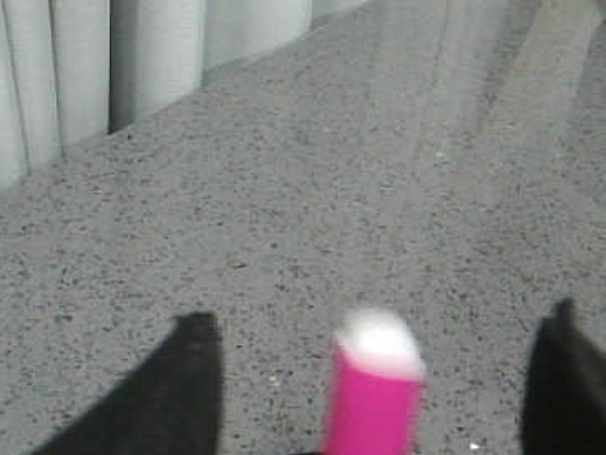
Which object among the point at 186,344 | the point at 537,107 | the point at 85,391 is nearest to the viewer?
the point at 186,344

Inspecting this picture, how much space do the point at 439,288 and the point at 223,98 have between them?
17.8 centimetres

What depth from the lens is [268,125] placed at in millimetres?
443

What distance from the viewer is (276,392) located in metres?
0.30

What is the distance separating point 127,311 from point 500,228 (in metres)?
0.18

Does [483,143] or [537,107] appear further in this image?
[537,107]

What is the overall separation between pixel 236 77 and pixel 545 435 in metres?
0.40

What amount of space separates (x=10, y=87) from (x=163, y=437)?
31.9 cm

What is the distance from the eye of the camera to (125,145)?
41.8 centimetres

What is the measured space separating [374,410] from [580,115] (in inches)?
16.74

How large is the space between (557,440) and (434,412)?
20.5 cm

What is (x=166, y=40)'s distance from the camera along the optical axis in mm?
457

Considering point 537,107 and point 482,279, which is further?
point 537,107

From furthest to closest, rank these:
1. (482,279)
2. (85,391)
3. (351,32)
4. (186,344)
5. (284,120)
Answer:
(351,32) → (284,120) → (482,279) → (85,391) → (186,344)

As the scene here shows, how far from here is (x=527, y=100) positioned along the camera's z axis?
50.0cm

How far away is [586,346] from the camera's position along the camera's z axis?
10.2 cm

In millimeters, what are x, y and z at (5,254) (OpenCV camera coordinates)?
(-118, 10, 347)

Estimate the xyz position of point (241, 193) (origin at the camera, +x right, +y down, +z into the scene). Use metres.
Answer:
(-0.029, -0.016, 0.394)

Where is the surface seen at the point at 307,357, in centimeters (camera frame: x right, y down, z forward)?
(0.2, 4.9, 31.7)

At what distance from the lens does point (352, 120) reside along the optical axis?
0.46 meters

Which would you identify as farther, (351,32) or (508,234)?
(351,32)

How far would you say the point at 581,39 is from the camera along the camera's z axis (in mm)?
585

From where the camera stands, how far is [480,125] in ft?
1.53
